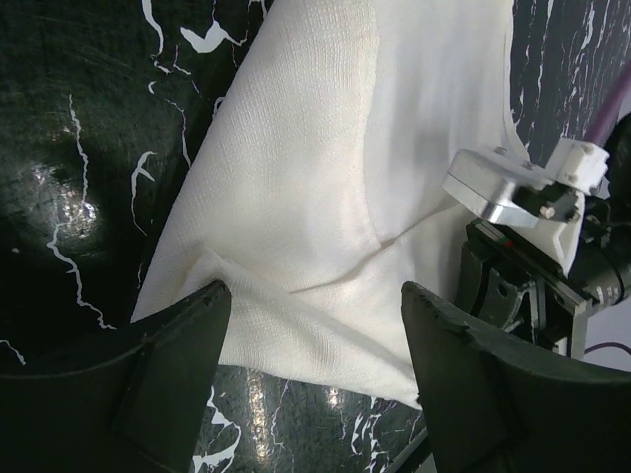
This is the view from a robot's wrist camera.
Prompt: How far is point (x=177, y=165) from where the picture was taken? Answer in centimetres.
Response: Approximately 13.1 centimetres.

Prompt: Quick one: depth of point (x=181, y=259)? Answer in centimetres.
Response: Approximately 13.9 centimetres.

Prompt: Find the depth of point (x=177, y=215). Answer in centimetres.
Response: Approximately 13.3 centimetres.

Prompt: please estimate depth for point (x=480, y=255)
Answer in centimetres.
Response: Approximately 22.9 centimetres.

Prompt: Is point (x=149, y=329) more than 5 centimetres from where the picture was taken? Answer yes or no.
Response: Yes.

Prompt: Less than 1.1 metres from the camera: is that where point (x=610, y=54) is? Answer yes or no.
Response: Yes.

